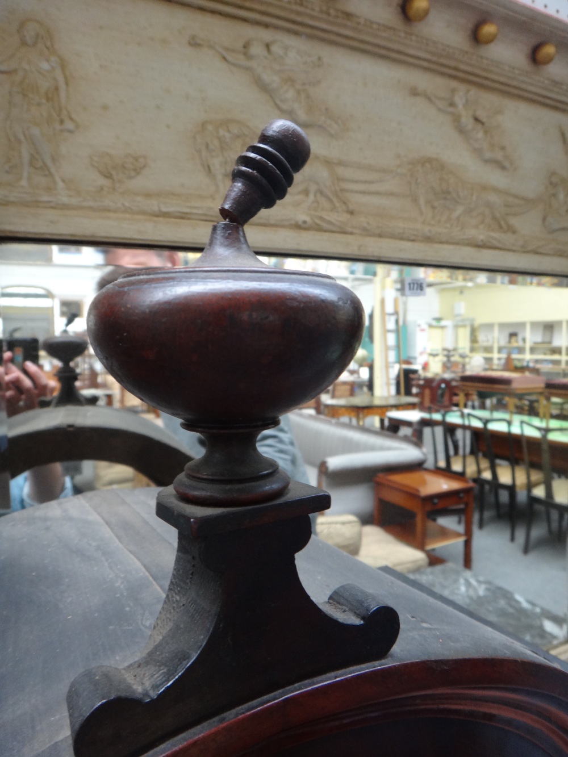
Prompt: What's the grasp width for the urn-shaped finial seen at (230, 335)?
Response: Close to 117 mm.

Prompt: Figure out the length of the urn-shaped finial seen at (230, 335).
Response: around 170 mm

